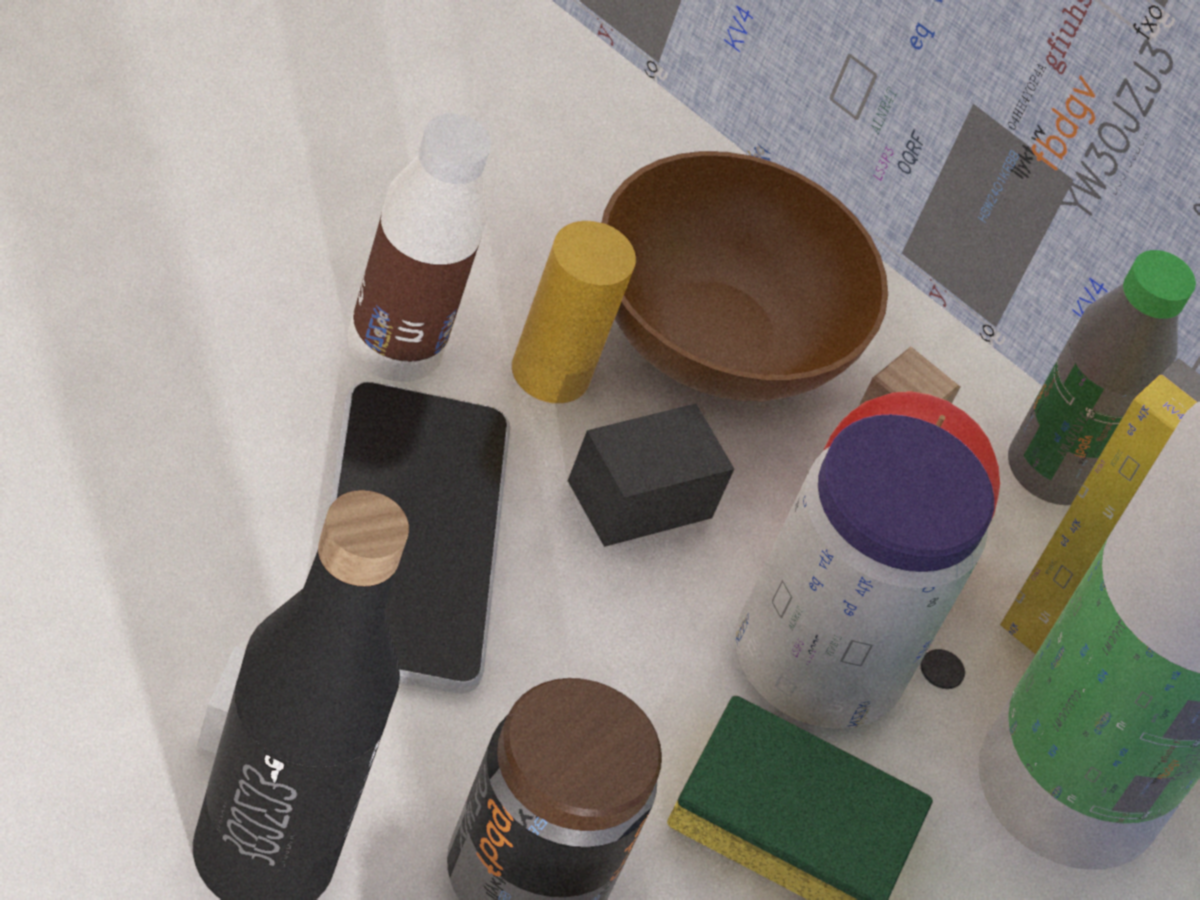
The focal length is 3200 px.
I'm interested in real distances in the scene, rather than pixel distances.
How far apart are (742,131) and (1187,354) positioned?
32.8cm

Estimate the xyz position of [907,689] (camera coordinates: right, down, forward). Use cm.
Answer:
(14.0, 10.9, 145.2)

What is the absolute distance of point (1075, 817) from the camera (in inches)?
54.57

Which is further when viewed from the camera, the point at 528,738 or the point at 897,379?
the point at 897,379

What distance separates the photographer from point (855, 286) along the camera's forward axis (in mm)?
1555

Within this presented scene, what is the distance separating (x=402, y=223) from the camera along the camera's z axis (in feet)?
4.64

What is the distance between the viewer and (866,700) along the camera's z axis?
1.41m

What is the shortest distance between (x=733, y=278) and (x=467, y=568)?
9.47 inches

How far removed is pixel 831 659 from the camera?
138.2 centimetres

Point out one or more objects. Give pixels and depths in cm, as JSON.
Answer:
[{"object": "block", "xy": [650, 474], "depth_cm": 144.2}, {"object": "sponge", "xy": [799, 808], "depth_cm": 136.8}]

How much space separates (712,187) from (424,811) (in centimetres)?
38.1

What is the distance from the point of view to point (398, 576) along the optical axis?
1.41 meters

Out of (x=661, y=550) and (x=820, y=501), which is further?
(x=661, y=550)

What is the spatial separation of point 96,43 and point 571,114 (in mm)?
241

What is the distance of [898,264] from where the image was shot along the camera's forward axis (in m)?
2.00

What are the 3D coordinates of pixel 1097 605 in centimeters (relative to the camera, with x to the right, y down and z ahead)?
(20.5, 6.4, 131.8)

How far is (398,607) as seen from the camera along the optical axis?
4.597 ft
